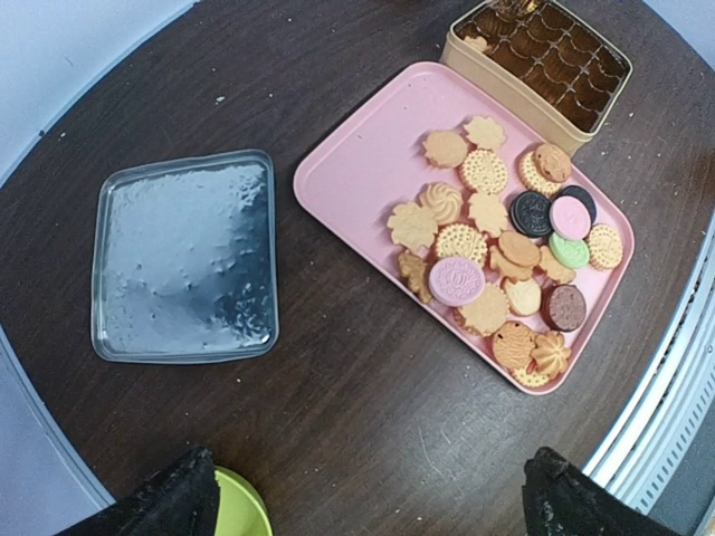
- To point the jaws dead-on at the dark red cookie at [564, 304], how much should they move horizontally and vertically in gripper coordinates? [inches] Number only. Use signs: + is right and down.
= [6.8, 2.3]
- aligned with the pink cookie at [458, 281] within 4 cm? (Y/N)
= N.
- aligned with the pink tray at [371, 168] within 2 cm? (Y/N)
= N.
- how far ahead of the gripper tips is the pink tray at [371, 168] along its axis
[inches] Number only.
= 11.2
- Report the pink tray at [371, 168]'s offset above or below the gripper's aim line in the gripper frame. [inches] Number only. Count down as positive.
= -1.7
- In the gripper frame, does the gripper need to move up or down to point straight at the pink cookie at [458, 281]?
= down
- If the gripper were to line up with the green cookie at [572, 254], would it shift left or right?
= right
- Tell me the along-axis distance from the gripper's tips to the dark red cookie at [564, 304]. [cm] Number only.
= 20.9
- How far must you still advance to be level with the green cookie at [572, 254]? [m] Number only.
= 0.235
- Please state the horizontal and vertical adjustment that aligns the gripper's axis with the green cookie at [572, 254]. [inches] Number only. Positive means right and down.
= [7.4, 0.8]
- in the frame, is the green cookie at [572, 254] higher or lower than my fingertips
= Higher.
